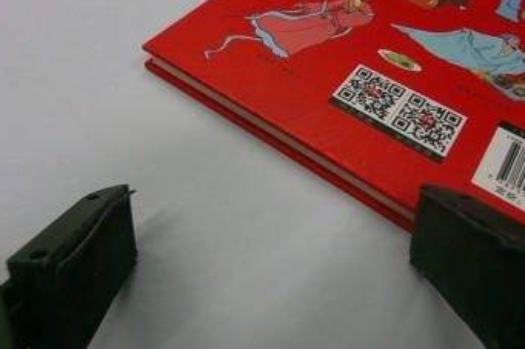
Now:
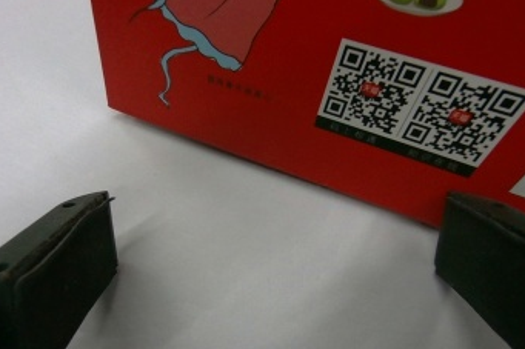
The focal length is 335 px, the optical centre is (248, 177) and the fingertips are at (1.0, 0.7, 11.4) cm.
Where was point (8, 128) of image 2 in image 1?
[37, 107]
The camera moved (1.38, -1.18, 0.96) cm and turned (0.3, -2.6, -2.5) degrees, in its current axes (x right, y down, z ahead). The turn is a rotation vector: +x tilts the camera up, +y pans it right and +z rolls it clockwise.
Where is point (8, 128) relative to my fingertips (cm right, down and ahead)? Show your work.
Same point in image 1: (37, 107)
Lens distortion: small
Without the rotation = (37, 107) rotated by (-0.3, 2.6, 2.5) degrees = (61, 102)
Parallax in x = 61 - 8 = 53 px
Pixels from centre = 61 - 248 = -187 px
Depth = (focal length * move right - pixels from centre * move ahead) / parallax = (335 * 1.38 - (-187) * 0.96) / 53 = (462.3 - (-179.52)) / 53 = 641.82 / 53 = 12.1 cm
Right of the camera = (x - centre x) * depth / focal length = (8 - 248) * 12.1 / 335 = -8.7 cm
Down from the camera = (y - centre y) * depth / focal length = (128 - 177) * 12.1 / 335 = -1.8 cm
From the fingertips = (right, down, depth) - fingertips = (-8.7, -1.8, 12.1) - (1.0, 0.7, 11.4) = (-9.7, -2.5, 0.7) cm
Would closing now pinch that exact spot? no
